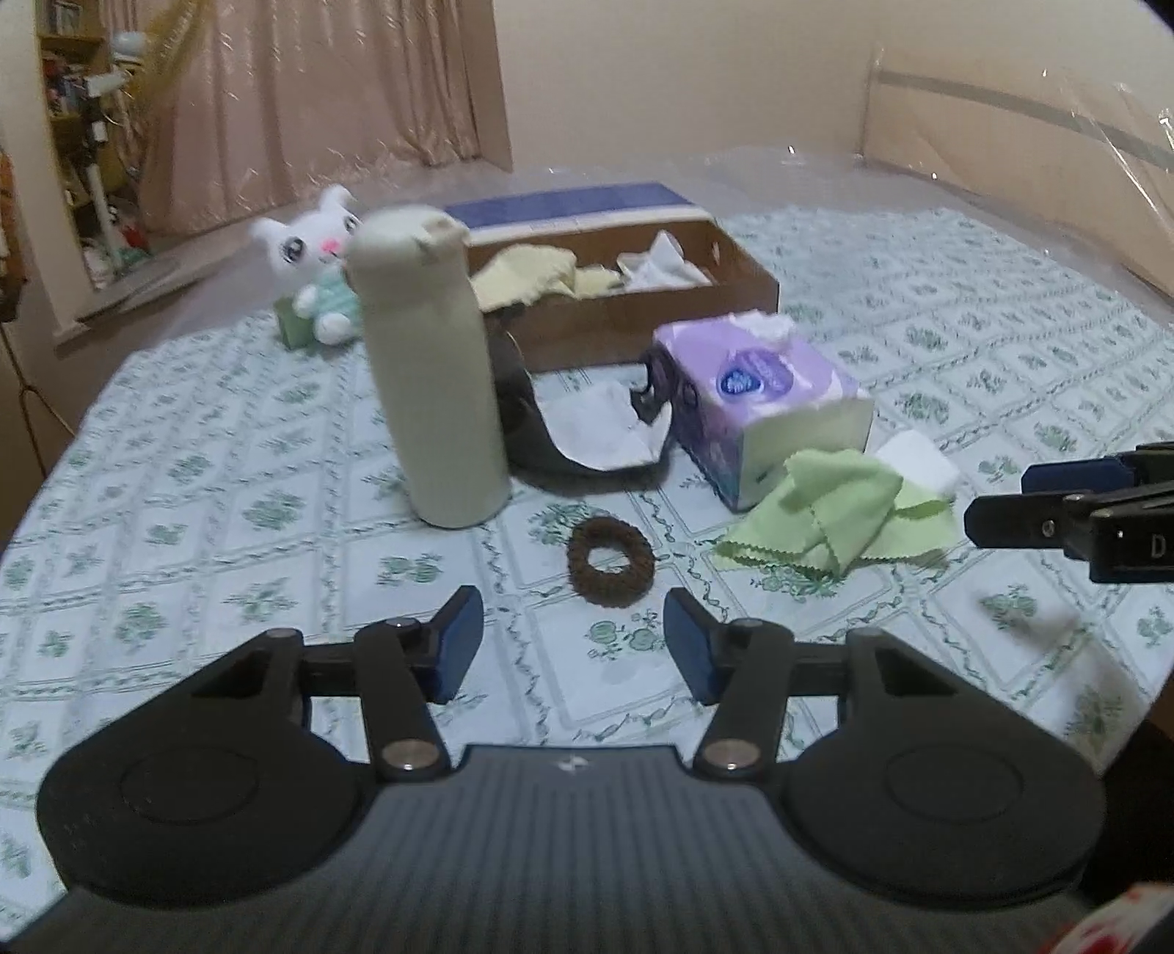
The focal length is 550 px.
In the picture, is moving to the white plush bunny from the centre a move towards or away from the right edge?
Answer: away from
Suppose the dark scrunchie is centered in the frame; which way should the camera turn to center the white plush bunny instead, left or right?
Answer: left
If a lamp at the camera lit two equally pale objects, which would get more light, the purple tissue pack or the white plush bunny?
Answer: the purple tissue pack
